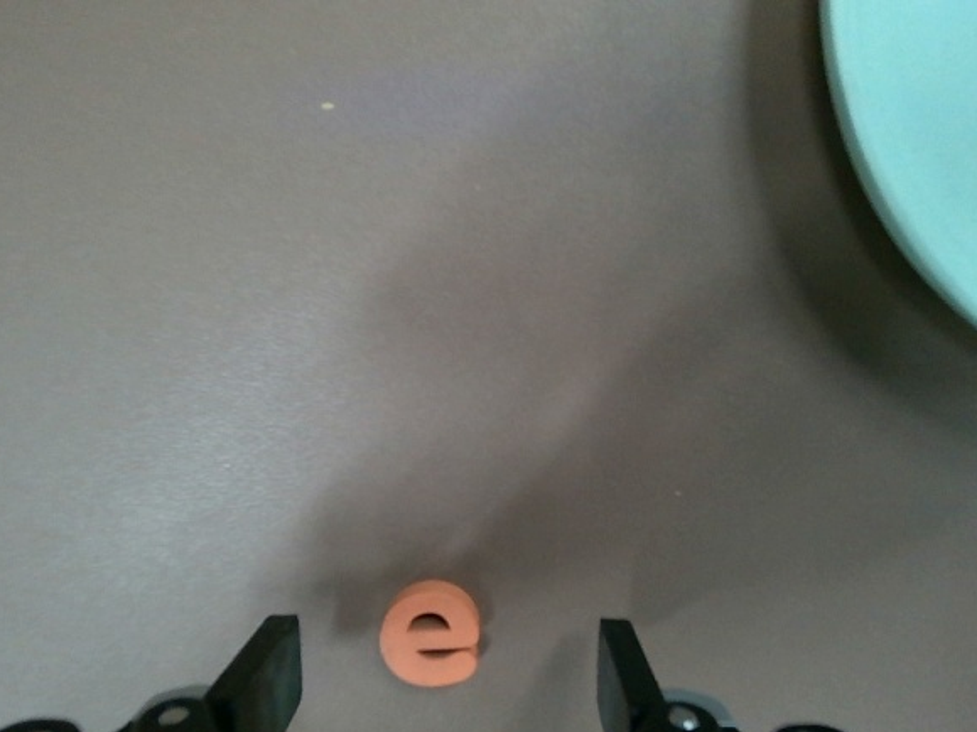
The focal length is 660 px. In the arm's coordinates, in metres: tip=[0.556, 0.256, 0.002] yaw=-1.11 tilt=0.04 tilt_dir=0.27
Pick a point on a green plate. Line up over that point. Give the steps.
Green plate: at (947, 152)
Spot straight below the gripper: (454, 641)
Error right in the picture ~ 0.122 m
Error up in the picture ~ 0.120 m
Picture right, in the arm's axes = (cos(yaw), sin(yaw)) = (cos(-1.11), sin(-1.11)) = (0.445, -0.896)
Picture up, in the arm's axes = (-sin(yaw), cos(yaw)) = (0.896, 0.445)
Move = error right * picture right + error up * picture up = 0.122 * (0.445, -0.896) + 0.120 * (0.896, 0.445) = (0.162, -0.056) m
Target = tip + move = (0.556, 0.256) + (0.162, -0.056) = (0.718, 0.200) m
Distance to move = sqrt(0.162**2 + (-0.056)**2) = 0.171 m
Lined up already (within 0.02 m)? 0.171 >= 0.02, so no
